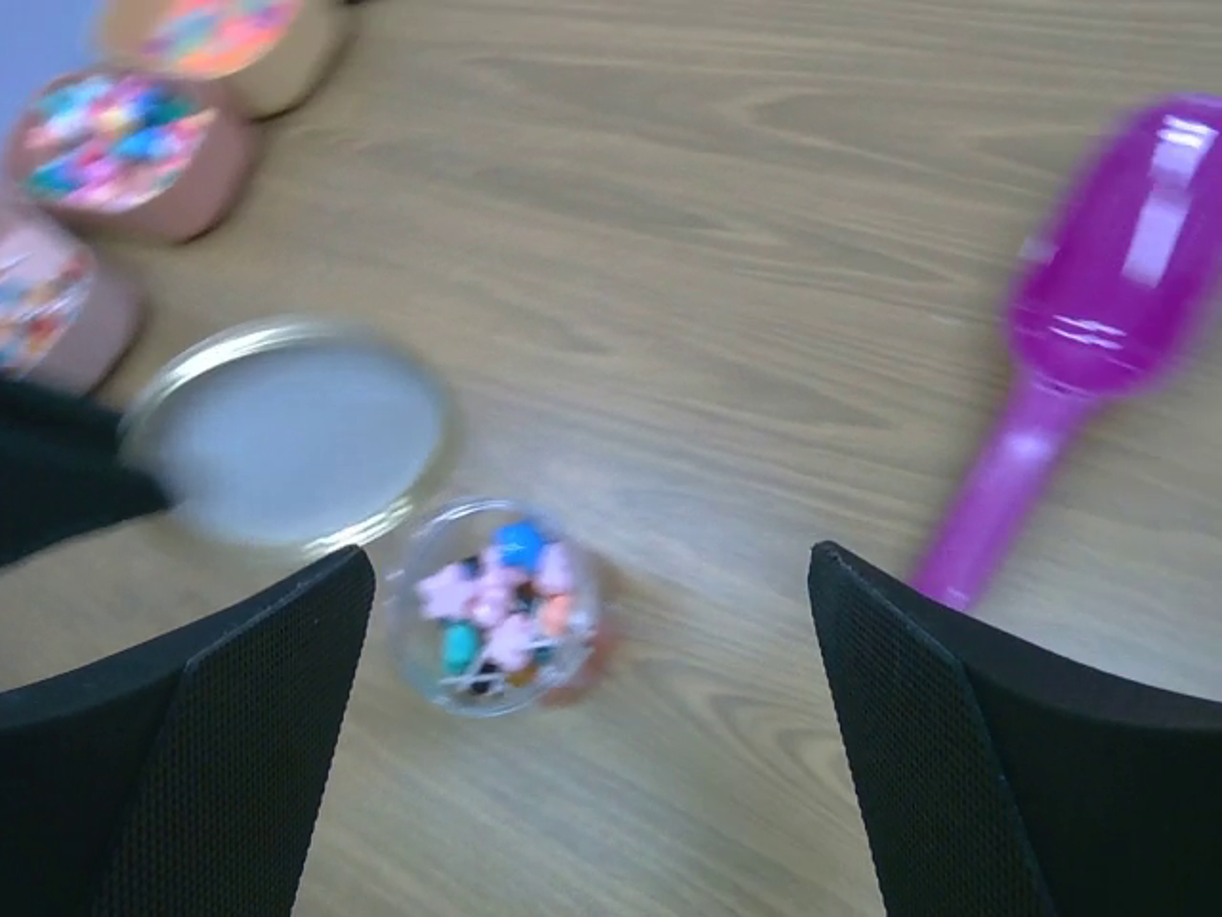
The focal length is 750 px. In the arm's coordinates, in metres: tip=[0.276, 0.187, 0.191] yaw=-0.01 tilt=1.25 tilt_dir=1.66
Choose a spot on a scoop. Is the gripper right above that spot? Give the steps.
Scoop: at (1110, 304)
Where the gripper would land: (734, 657)
Gap right in the picture ≈ 0.153 m
Gap up in the picture ≈ 0.115 m
Picture right, in the arm's axes = (cos(yaw), sin(yaw)) = (cos(-0.01), sin(-0.01)) = (1.000, -0.010)
Picture up, in the arm's axes = (-sin(yaw), cos(yaw)) = (0.010, 1.000)
Move = gap right * picture right + gap up * picture up = 0.153 * (1.000, -0.010) + 0.115 * (0.010, 1.000) = (0.154, 0.113) m
New position = tip + move = (0.276, 0.187) + (0.154, 0.113) = (0.430, 0.300) m
Distance to move = sqrt(0.154^2 + 0.113^2) = 0.191 m
Lined up (within 0.02 m)? 0.191 >= 0.02, so no
